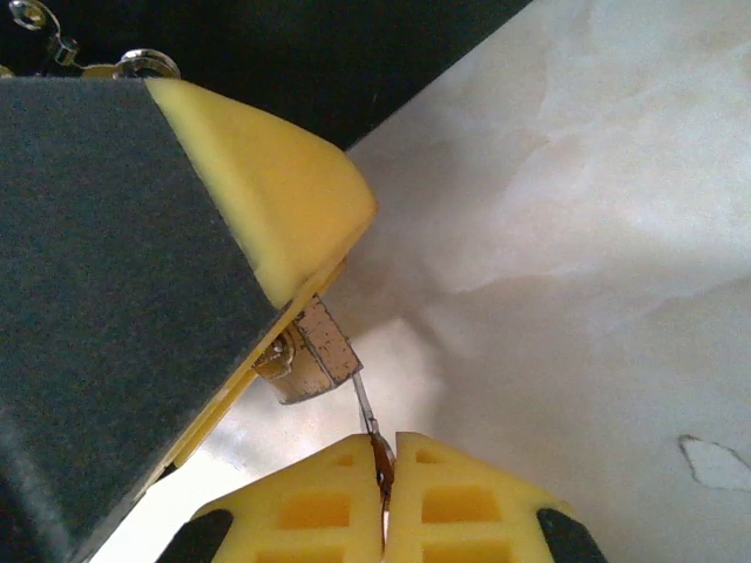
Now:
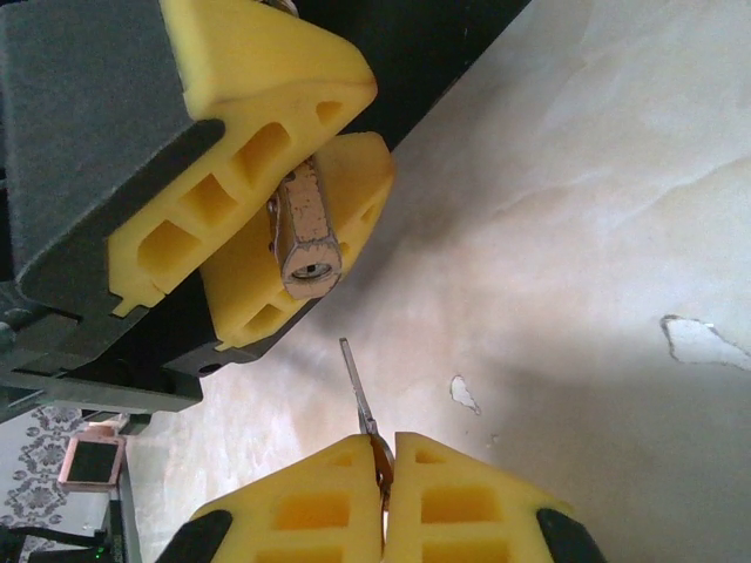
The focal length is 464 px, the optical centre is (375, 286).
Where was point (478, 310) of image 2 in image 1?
[452, 404]
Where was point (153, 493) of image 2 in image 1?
out of view
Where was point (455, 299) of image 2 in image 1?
[420, 388]
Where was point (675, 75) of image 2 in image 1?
[656, 176]
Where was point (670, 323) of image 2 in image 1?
[687, 443]
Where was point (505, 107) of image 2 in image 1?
[452, 170]
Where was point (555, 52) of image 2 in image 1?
[508, 117]
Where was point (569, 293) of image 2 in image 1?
[565, 398]
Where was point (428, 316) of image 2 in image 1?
[387, 403]
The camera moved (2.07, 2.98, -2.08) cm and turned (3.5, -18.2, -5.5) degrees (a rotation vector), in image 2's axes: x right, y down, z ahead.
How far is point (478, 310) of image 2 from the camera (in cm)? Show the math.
In image 1: (452, 404)
Lens distortion: small
With the camera's turn undone = (452, 404) rotated by (-3.5, 18.2, 5.5) degrees = (605, 465)
Shift in y = 465 − 310 = 155 px
Pixels from centre = 465 − 286 = 179 px
Depth = (focal length × move down − pixels from centre × move ahead) / shift = (464 × 2.98 − 179 × (-2.08)) / 155 = (1382.72 − (-372.32)) / 155 = 1755.04 / 155 = 11.3 cm
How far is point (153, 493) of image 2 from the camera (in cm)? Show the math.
In image 1: out of view, so can't triangulate
Estimated depth ≈ 35.5 cm
